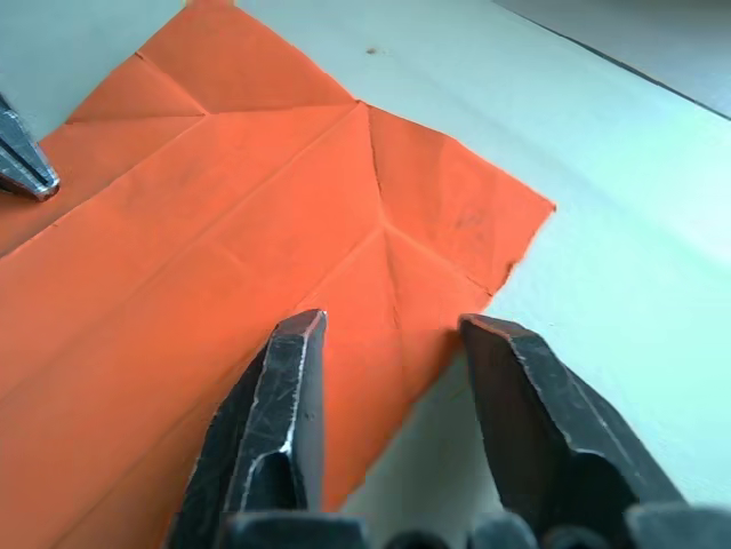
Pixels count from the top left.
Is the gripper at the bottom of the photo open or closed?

The gripper is open, with a gap between its two jaws.

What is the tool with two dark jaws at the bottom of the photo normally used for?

It is used for gripping and picking up objects.

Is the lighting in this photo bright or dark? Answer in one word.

Bright

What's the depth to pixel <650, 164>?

approximately 13.2 centimetres

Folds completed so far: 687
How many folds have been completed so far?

687 folds

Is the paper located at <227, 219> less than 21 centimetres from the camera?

yes

